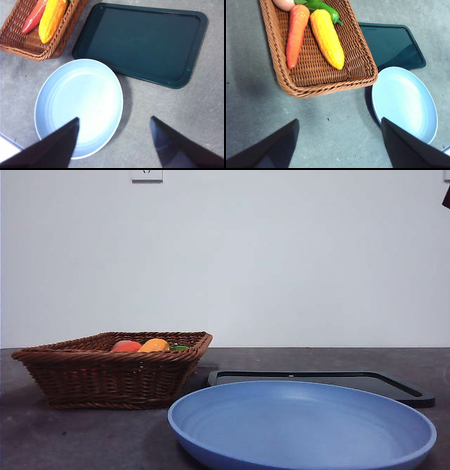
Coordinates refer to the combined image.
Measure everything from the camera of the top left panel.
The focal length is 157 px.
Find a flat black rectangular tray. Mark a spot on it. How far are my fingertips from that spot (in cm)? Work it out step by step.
Where the fingertips would meet: at (115, 121), depth ≈ 12.3 cm
Flat black rectangular tray: at (140, 44), depth ≈ 33.3 cm
Forward = object depth − fingertip depth = 33.3 − 12.3 = 21.0 cm
Right of the fingertips ≈ 5.3 cm
Down from the fingertips ≈ -11.3 cm
Total distance = √(forward² + right² + down²) = √(21.0² + 5.3² + (-11.3)²) = 24.4 cm
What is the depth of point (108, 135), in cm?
28.4
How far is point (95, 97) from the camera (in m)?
0.333
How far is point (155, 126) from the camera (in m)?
0.105
